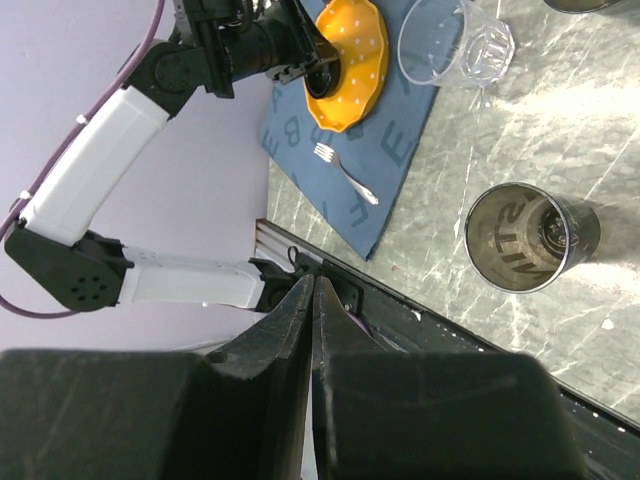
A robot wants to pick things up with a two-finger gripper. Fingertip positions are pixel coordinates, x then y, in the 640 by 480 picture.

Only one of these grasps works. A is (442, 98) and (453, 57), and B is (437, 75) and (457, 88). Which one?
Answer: B

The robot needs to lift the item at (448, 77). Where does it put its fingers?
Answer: [[434, 90], [462, 64]]

